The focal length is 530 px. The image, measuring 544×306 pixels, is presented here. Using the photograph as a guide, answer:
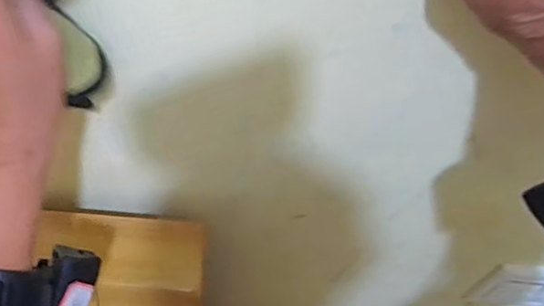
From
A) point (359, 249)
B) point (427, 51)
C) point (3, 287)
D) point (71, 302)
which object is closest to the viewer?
point (3, 287)

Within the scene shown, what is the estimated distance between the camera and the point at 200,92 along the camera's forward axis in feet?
1.30

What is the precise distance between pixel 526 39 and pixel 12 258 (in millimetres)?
296

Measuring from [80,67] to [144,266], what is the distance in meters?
0.21

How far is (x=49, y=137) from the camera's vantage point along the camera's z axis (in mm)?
291

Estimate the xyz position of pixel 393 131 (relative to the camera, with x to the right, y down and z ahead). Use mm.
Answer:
(89, -14, 439)

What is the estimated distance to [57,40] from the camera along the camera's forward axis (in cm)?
29.2

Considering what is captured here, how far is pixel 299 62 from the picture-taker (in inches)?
14.88

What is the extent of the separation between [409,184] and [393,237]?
96 millimetres

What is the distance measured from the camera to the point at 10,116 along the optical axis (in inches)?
10.60

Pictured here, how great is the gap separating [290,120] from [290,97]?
0.03 meters

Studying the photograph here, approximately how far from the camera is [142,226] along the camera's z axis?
1.601ft

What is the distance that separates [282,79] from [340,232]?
0.758ft

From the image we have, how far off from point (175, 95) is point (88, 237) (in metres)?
0.17

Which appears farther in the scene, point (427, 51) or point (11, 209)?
point (427, 51)

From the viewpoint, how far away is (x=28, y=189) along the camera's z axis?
284 millimetres

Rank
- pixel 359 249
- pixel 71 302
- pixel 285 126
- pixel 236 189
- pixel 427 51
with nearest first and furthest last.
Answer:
1. pixel 71 302
2. pixel 427 51
3. pixel 285 126
4. pixel 236 189
5. pixel 359 249

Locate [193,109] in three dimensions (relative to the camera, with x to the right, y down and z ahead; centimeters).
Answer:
(-6.2, -3.3, 41.3)

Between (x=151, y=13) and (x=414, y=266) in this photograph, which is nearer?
(x=151, y=13)

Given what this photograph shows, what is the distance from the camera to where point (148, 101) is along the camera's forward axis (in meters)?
0.41

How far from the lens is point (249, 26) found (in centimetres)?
35.3

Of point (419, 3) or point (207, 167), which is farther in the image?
point (207, 167)

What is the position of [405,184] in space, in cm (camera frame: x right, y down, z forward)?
(11.1, 2.9, 49.2)
